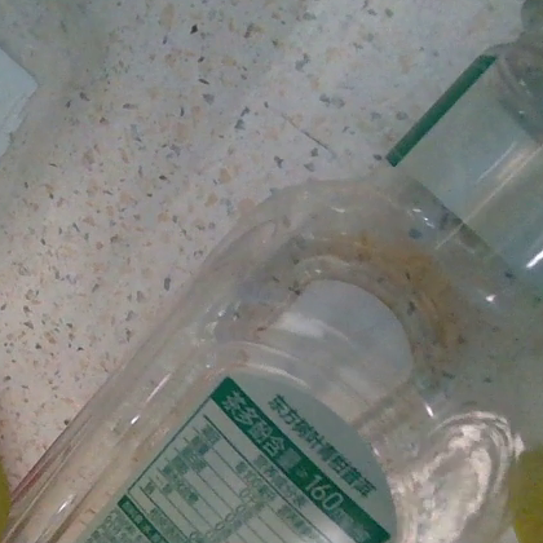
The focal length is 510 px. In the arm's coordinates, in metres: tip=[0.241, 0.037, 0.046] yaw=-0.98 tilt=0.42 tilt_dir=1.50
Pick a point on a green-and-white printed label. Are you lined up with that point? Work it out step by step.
Green-and-white printed label: pixel (263, 499)
Where the gripper would land: (256, 478)
Gap right in the image ≈ 0.007 m
Gap up in the image ≈ 0.011 m, after correcting for the viewing angle (in raw pixels, the point is below the landing spot)
Image right, in the arm's axes = (cos(yaw), sin(yaw)) = (cos(-0.98), sin(-0.98)) = (0.557, -0.830)
Image up, in the arm's axes = (-sin(yaw), cos(yaw)) = (0.830, 0.557)
Move = gap right * image right + gap up * image up = 0.007 * (0.557, -0.830) + 0.011 * (0.830, 0.557) = (0.013, 0.000) m
Goal = tip + move = (0.241, 0.037) + (0.013, 0.000) = (0.254, 0.037) m
Distance to move = sqrt(0.013^2 + 0.000^2) = 0.013 m
Lined up (within 0.02 m)? 0.013 < 0.02, so yes
